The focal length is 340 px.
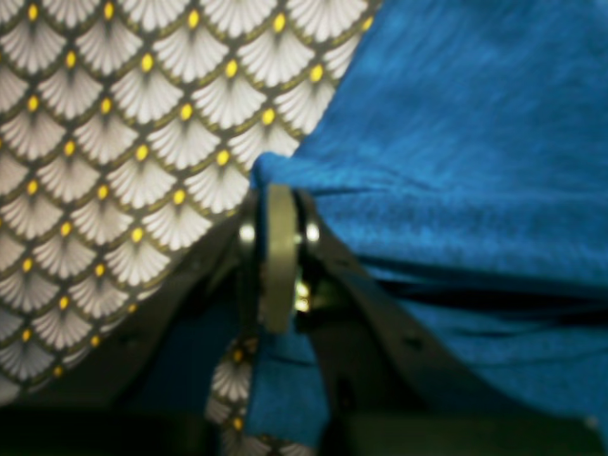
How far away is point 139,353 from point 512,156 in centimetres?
16.6

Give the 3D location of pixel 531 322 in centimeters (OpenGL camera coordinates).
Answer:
(9.9, -4.2, -16.0)

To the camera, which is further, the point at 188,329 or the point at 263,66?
the point at 263,66

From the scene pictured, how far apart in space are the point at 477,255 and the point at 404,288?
0.103ft

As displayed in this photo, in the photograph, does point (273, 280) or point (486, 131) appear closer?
point (273, 280)

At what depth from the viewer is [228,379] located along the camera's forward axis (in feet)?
0.577

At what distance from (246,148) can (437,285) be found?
4.09 inches

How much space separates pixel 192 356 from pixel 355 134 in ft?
0.384

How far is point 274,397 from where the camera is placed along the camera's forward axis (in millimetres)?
167

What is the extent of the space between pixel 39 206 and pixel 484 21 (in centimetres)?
22.1

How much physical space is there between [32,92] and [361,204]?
163 millimetres

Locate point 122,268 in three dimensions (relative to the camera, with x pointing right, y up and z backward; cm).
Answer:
(-9.1, -2.0, -16.4)

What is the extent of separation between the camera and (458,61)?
0.155 meters

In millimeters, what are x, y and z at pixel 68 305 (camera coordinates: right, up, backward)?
(-123, -40, -167)

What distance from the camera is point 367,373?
2.76 inches

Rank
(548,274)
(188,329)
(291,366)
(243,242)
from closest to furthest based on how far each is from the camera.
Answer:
(188,329)
(243,242)
(548,274)
(291,366)

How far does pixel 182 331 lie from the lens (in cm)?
6.8

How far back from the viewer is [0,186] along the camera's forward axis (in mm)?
157

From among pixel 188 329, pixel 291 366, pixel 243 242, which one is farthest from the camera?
pixel 291 366

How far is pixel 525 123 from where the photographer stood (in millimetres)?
161

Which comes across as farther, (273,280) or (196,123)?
(196,123)

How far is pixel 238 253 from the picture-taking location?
0.091 m

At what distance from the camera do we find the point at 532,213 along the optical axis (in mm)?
146
